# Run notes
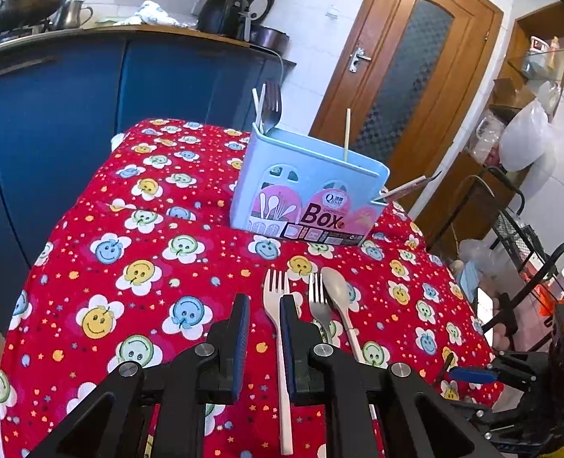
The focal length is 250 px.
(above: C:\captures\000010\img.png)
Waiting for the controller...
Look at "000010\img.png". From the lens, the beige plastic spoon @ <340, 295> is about 24.3 cm away.
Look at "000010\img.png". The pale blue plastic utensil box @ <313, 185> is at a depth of 26.3 cm.
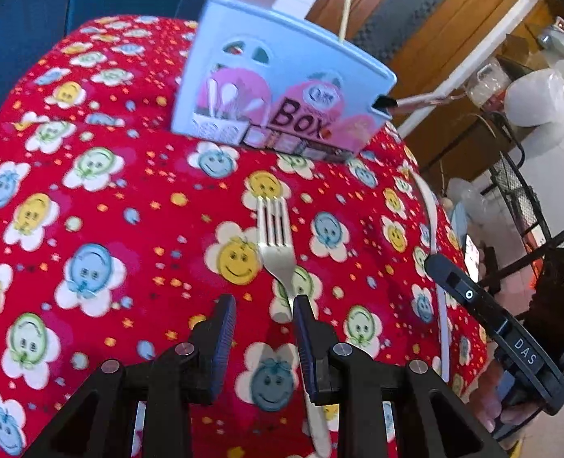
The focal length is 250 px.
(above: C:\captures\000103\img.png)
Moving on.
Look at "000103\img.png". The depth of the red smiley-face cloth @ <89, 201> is 11.5 cm.
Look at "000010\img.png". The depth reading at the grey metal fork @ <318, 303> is 23.7 cm.
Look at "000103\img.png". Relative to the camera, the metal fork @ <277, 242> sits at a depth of 16.4 cm.
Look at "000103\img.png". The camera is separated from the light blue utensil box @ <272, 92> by 16.0 cm.
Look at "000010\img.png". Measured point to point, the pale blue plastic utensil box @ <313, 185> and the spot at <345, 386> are 22.2 cm apart.
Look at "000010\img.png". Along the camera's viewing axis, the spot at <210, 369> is 6.9 cm out.
